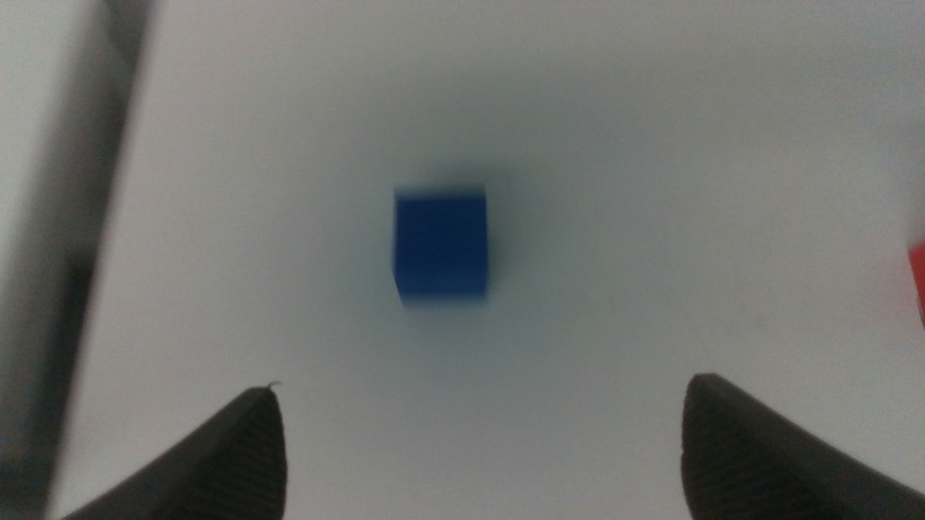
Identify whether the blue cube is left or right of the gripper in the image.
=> left
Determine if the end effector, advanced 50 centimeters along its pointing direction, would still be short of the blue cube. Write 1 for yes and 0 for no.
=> 0
